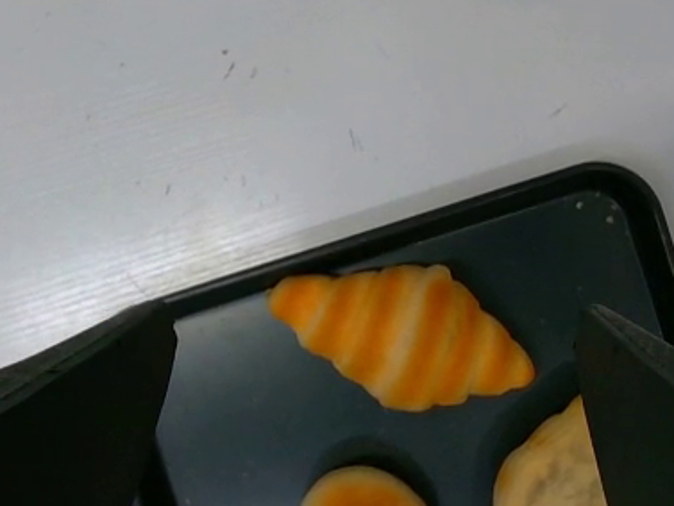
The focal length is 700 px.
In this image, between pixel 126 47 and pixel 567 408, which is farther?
pixel 126 47

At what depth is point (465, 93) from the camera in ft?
1.347

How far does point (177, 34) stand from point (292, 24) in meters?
0.070

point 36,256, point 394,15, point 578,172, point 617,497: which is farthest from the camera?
point 36,256

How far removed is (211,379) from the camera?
437 mm

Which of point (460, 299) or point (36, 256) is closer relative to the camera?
point (460, 299)

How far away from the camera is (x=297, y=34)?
42.0 centimetres

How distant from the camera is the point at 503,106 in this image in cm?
40.8

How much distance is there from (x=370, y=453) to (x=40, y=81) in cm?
30.3

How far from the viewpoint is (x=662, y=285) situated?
0.393 meters

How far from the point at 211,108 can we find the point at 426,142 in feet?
0.430

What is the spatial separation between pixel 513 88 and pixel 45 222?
11.65 inches

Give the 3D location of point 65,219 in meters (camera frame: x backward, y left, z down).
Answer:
(-0.443, 0.165, -0.021)

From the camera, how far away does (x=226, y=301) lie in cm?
43.0

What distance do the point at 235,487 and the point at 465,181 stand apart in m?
0.233

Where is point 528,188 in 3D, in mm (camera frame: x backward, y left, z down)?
(-391, -109, -37)

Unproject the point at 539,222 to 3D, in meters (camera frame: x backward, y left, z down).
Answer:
(-0.410, -0.120, -0.018)

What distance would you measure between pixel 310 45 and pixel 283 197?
0.092 meters

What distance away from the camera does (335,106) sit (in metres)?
0.420

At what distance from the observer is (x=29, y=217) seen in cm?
44.5

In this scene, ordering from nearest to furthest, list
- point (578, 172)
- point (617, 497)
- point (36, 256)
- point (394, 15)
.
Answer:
point (617, 497) → point (578, 172) → point (394, 15) → point (36, 256)

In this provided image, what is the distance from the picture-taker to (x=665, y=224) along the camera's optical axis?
38.0 centimetres
